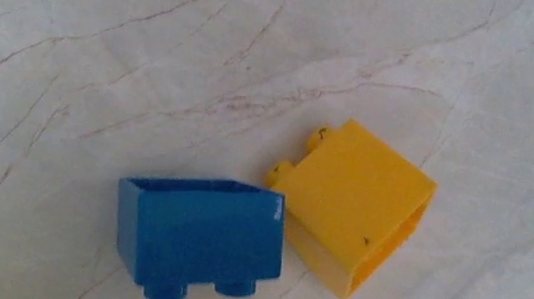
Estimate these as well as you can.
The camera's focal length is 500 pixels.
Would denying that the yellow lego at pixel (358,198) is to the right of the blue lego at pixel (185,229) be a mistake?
yes
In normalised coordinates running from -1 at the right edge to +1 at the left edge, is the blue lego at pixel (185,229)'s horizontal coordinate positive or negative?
positive
